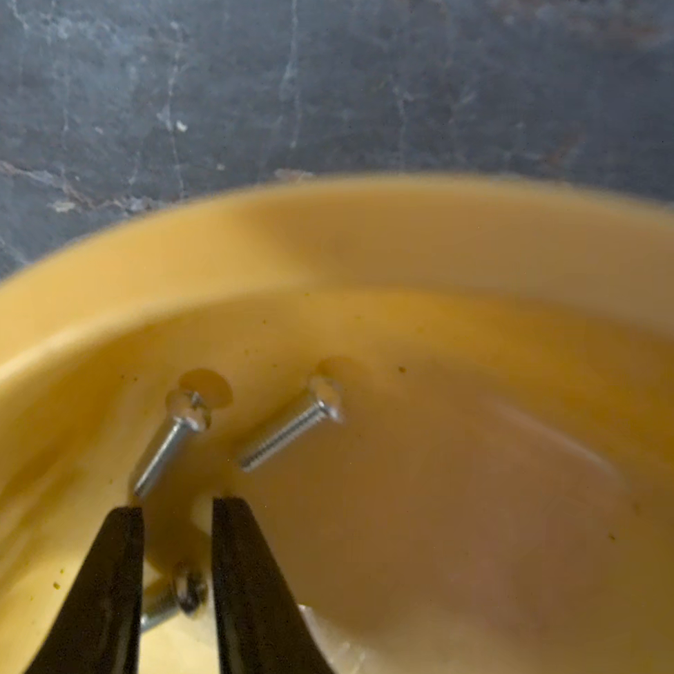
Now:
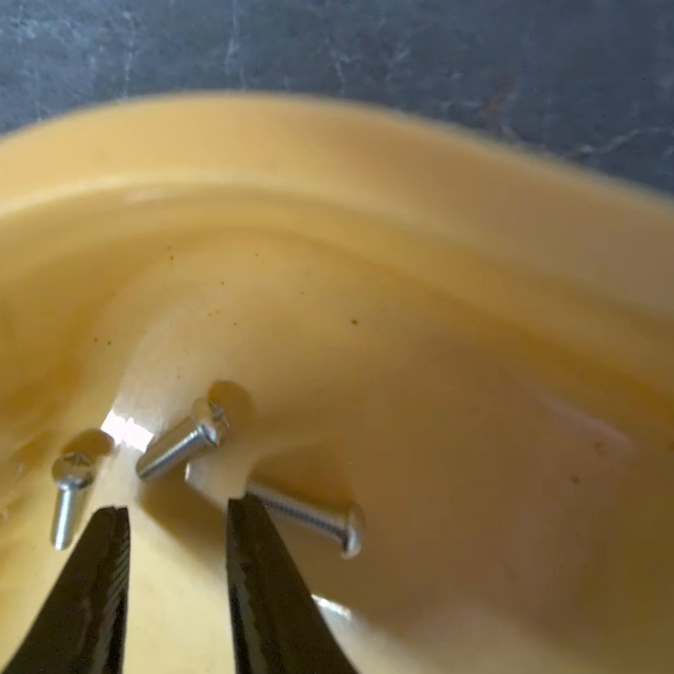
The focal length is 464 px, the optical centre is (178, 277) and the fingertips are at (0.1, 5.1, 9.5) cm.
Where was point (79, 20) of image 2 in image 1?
[120, 24]
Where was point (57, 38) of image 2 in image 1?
[93, 41]
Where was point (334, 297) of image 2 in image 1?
[386, 342]
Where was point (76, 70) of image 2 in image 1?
[113, 79]
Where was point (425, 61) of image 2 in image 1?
[490, 108]
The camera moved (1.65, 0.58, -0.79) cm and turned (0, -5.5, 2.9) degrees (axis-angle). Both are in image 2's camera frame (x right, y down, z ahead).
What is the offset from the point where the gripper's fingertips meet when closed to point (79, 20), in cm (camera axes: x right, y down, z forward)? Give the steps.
Same point in image 1: (120, 24)
Lens distortion: small
Without the rotation = (120, 24) rotated by (0, 5.5, -2.9) degrees = (152, 28)
Shift in x = 152 - 79 = 73 px
Pixels from centre = 152 - 178 = -26 px
Depth = (focal length * move right - pixels from centre * move ahead) / shift = (464 * 1.65 - (-26) * (-0.79)) / 73 = (765.6 - 20.54) / 73 = 745.06 / 73 = 10.2 cm
Right of the camera: about -2.2 cm
Down from the camera: about -5.3 cm
Offset = (right, down, depth) - fingertips = (-2.2, -5.3, 10.2) - (0.1, 5.1, 9.5) = (-2.3, -10.4, 0.7) cm
Between the fingers? no
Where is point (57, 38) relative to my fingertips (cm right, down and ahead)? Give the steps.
Same point in image 1: (93, 41)
Lens distortion: small
Without the rotation = (93, 41) rotated by (0, 5.5, -2.9) degrees = (127, 48)
Shift in x = 127 - 57 = 70 px
Pixels from centre = 127 - 178 = -51 px
Depth = (focal length * move right - pixels from centre * move ahead) / shift = (464 * 1.65 - (-51) * (-0.79)) / 70 = (765.6 - 40.29) / 70 = 725.31 / 70 = 10.4 cm
Right of the camera: about -2.7 cm
Down from the camera: about -5.0 cm
Offset = (right, down, depth) - fingertips = (-2.7, -5.0, 10.4) - (0.1, 5.1, 9.5) = (-2.8, -10.1, 0.9) cm
Between the fingers? no
